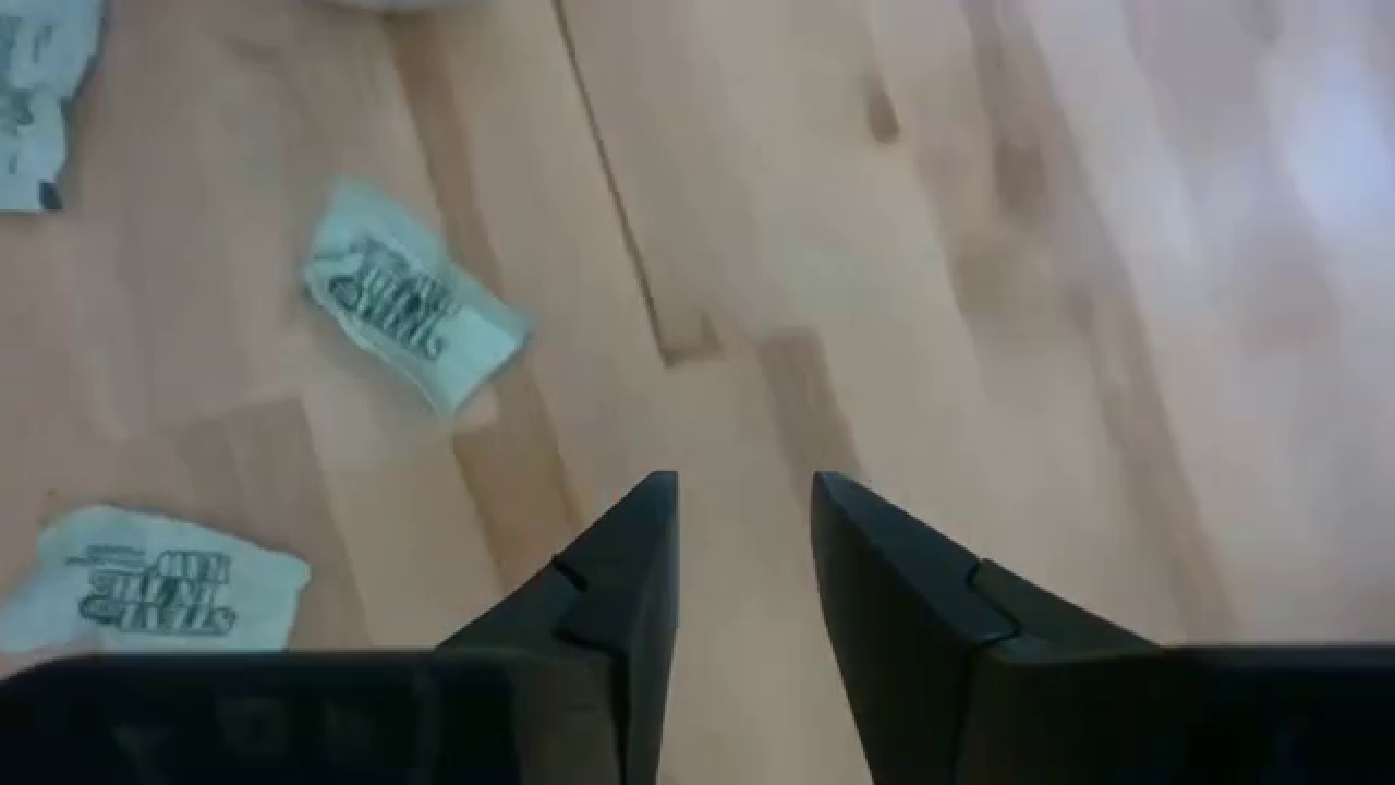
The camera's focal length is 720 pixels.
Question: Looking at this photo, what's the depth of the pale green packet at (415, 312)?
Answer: approx. 17.3 cm

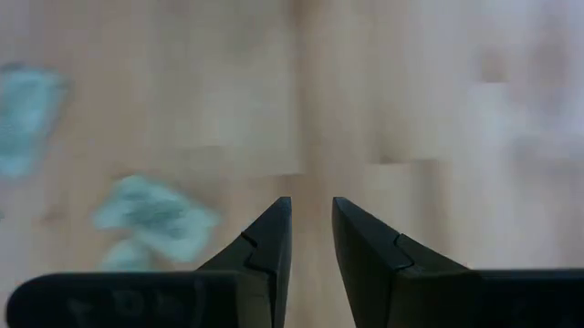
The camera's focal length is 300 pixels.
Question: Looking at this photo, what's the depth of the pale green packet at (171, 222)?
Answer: approx. 16.0 cm

